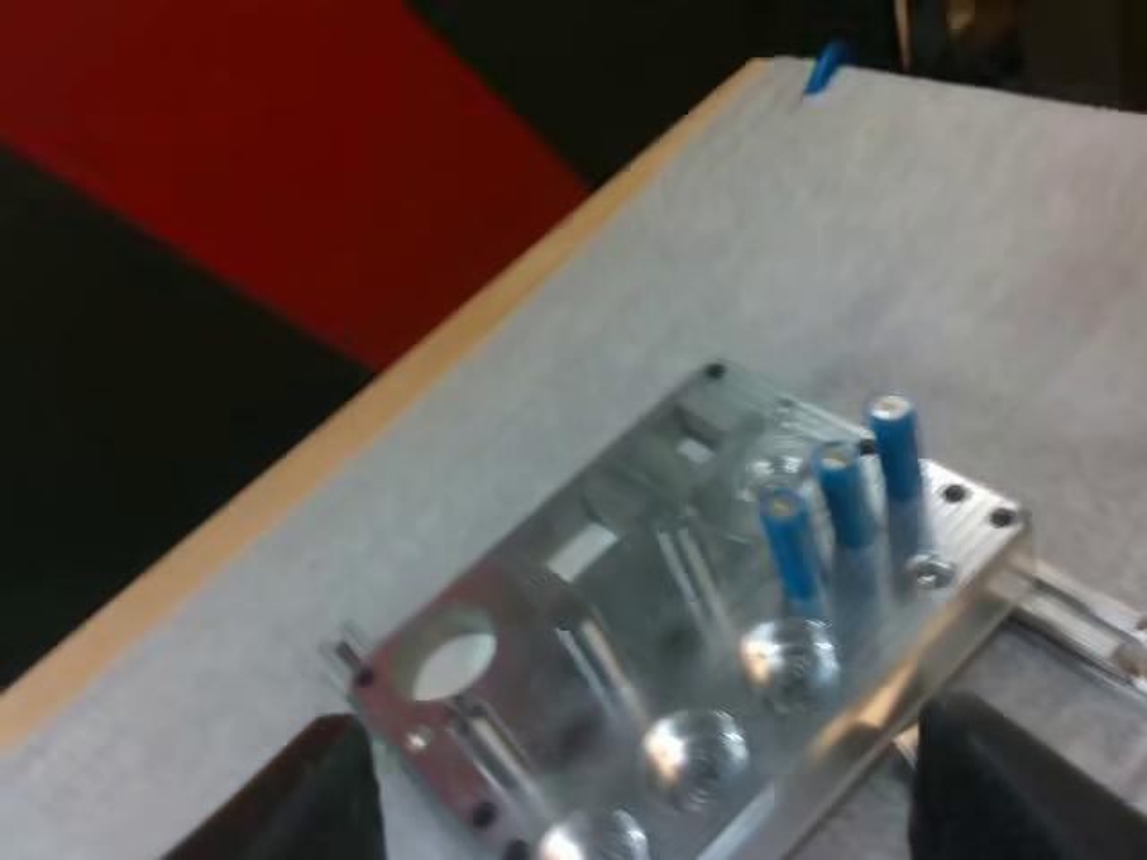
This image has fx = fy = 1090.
Q1. Checking: how far is the metal plate from my camera right now?
A1. 42.4 centimeters

Q2. To grasp the blue cylinder near (889,411), what opening width is needed?
A2. 1.7 centimeters

Q3. Using depth, how far is the blue cylinder near (889,411) from the metal plate near (651,708)?
A3. 14.8 centimeters

